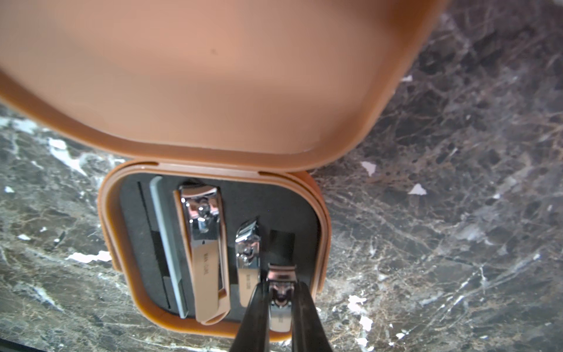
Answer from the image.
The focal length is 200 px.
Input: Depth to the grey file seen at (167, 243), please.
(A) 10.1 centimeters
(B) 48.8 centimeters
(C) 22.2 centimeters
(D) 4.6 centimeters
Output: A
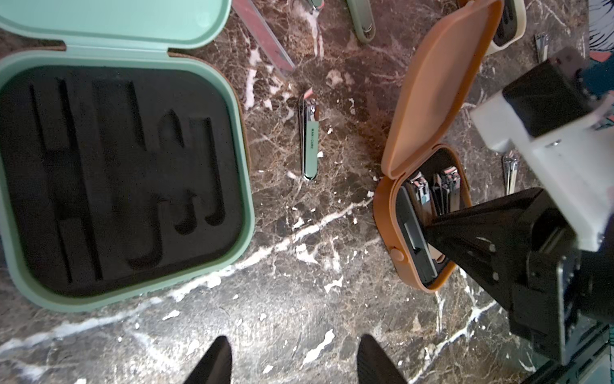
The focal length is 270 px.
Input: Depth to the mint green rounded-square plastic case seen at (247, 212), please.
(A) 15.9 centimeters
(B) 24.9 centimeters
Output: A
